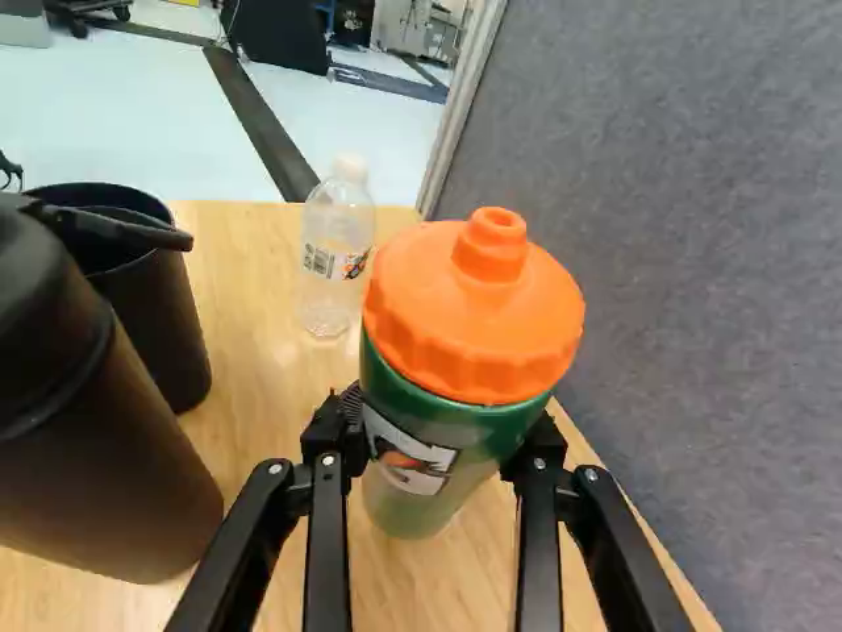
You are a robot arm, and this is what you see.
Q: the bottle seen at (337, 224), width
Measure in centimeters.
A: A grasp on the bottle seen at (337, 224) requires a jaw opening of about 6.1cm.
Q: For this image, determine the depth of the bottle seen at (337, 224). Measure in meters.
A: From where the picture was taken, the bottle seen at (337, 224) is about 0.265m away.
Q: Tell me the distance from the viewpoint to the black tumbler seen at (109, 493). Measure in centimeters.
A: The distance from the camera to the black tumbler seen at (109, 493) is 11.4cm.
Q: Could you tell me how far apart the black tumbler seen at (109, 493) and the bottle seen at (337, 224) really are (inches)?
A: Measured in 3D, the distance from the black tumbler seen at (109, 493) to the bottle seen at (337, 224) is 8.5in.
